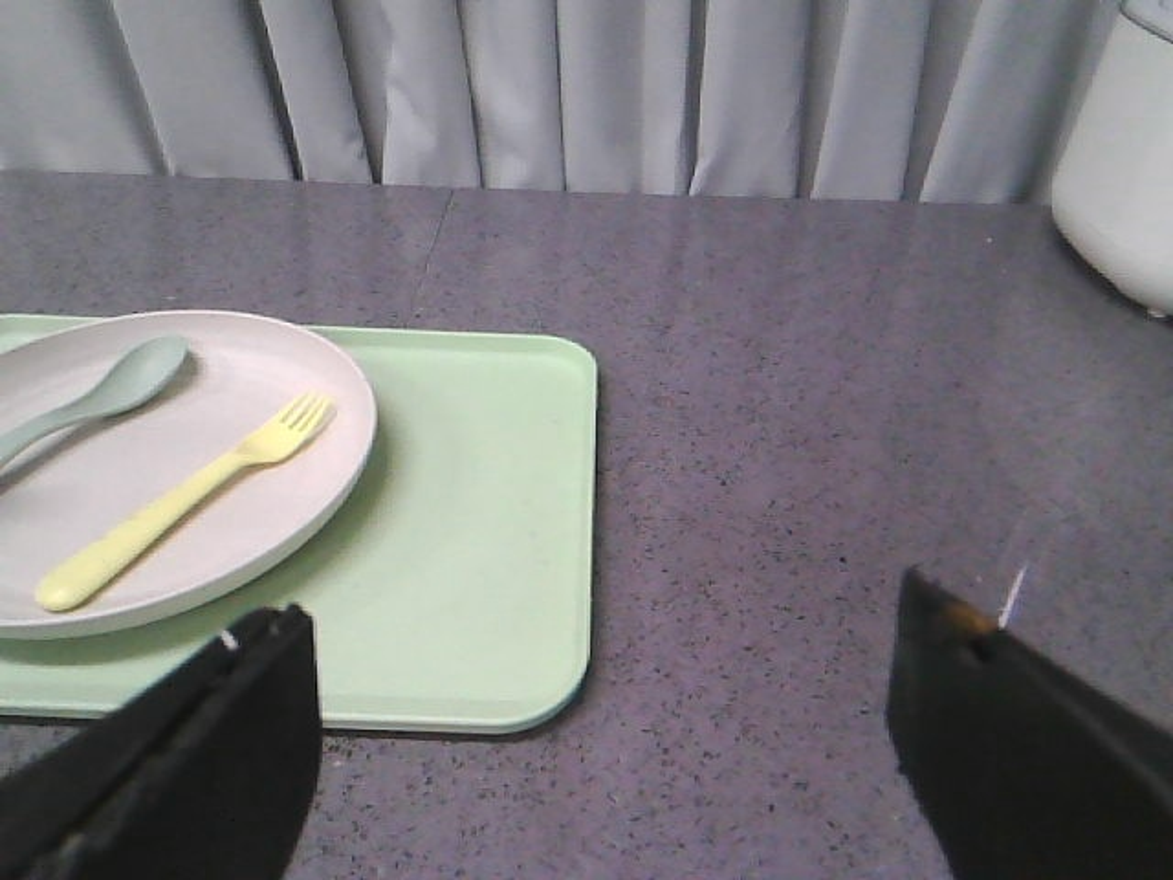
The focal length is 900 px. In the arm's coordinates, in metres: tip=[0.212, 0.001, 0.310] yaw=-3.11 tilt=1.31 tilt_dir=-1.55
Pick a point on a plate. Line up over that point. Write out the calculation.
Plate: at (109, 486)
Spot straight below the gripper: below the image
Offset right in the image ≈ -0.229 m
Offset up in the image ≈ 0.258 m
Image right, in the arm's axes = (cos(yaw), sin(yaw)) = (cos(-3.11), sin(-3.11)) = (-1.000, -0.032)
Image up, in the arm's axes = (-sin(yaw), cos(yaw)) = (0.032, -1.000)
Move = offset right · image right + offset up · image up = -0.229 · (-1.000, -0.032) + 0.258 · (0.032, -1.000) = (0.237, -0.251) m
New position = tip + move = (0.212, 0.001) + (0.237, -0.251) = (0.449, -0.250) m
Distance to move = √(0.237² + (-0.251)²) = 0.345 m
Lined up before moving (within 0.02 m)? 0.345 ≥ 0.02, so no
